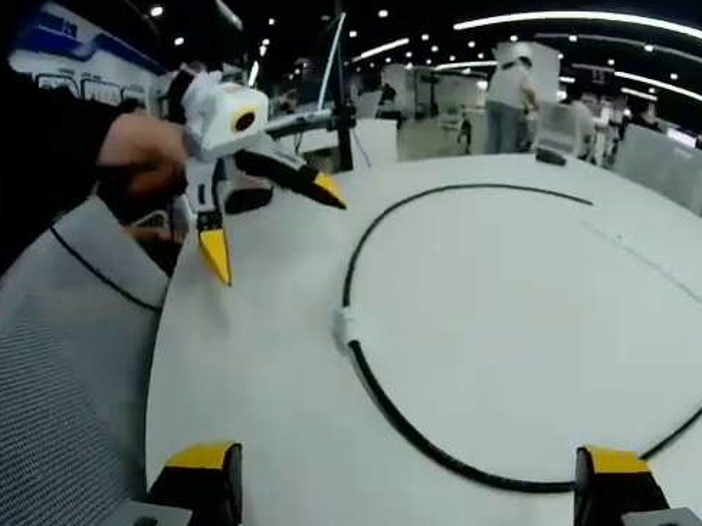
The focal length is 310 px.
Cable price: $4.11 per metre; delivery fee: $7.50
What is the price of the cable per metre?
$4.11 per metre
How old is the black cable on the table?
Can't tell from the photo
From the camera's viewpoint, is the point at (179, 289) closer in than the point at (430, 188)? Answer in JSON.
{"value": true}
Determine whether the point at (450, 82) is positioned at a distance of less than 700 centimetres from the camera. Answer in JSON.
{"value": true}
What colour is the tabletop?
White
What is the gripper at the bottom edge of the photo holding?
Nothing that can be seen
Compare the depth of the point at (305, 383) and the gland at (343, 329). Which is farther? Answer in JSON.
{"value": "gland at (343, 329)"}
